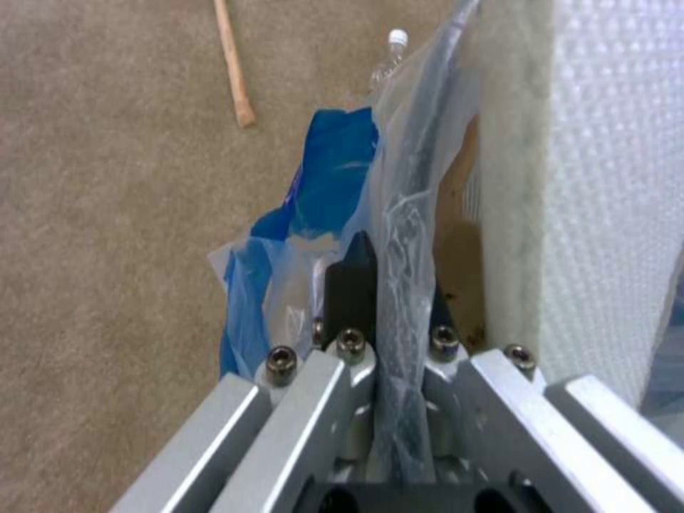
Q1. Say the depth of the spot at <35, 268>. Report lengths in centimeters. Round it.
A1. approx. 37 centimeters

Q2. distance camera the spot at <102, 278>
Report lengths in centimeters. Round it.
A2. approx. 38 centimeters

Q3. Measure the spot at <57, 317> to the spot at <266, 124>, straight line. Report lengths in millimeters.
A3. approx. 309 millimeters

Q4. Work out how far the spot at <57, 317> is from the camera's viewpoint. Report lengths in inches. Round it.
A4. approx. 14 inches

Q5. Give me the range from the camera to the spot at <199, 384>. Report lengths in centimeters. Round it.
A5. approx. 37 centimeters

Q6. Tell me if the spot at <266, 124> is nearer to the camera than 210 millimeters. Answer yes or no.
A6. no

